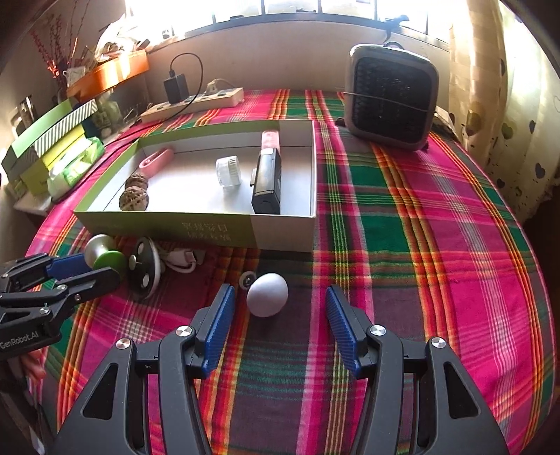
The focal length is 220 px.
Looking at pixel [231, 71] and pixel [298, 223], the one further back is pixel [231, 71].
From the viewpoint of this photo, pixel [258, 305] is 11 cm away.
Going straight from pixel [217, 54] to pixel [402, 248] covers 62 cm.
Looking through the camera, pixel [402, 248] is about 14 cm away.
